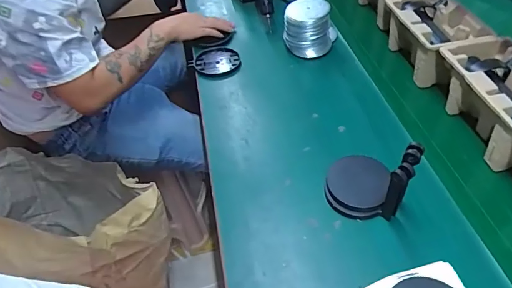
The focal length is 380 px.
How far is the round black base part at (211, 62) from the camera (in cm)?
83.1
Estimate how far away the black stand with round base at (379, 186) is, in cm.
54.4
